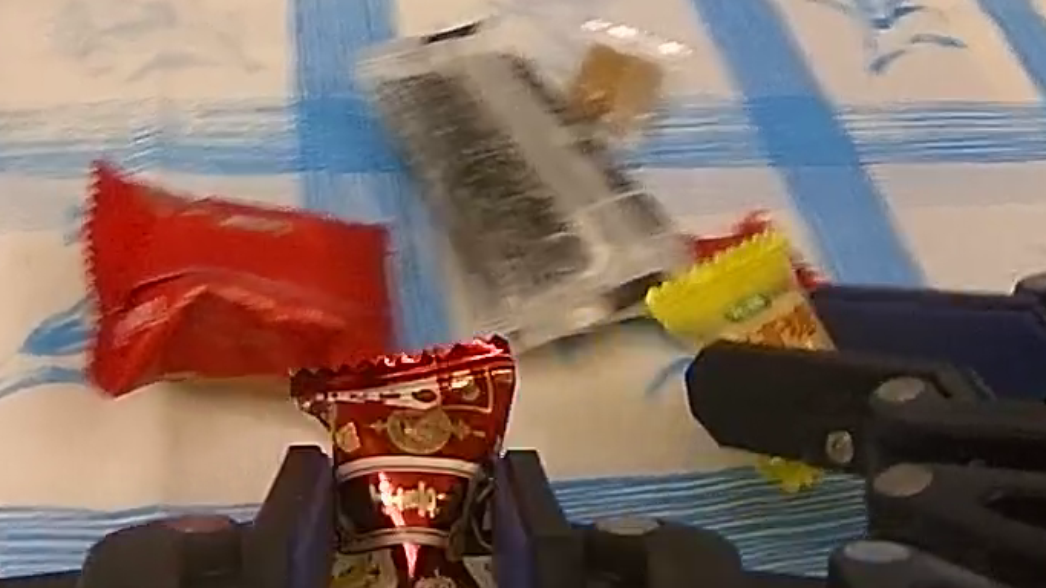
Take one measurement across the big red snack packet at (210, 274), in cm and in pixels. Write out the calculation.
Physical size: about 5.9 cm
Edge pixels: (86, 281), (389, 266)
Size in pixels = sqrt((389 - 86)^2 + (281 - 266)^2) = 303 px
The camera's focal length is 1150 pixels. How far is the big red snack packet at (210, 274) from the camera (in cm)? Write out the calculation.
Distance from the camera = focal length * physical size / size in pixels = 1150 * 5.9 / 303 = 22.4 cm
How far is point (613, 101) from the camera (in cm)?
28.6
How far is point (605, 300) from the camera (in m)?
0.23
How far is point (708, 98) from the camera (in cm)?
30.7
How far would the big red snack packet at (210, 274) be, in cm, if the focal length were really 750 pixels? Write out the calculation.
Distance from the camera = focal length * physical size / size in pixels = 750 * 5.9 / 303 = 14.6 cm
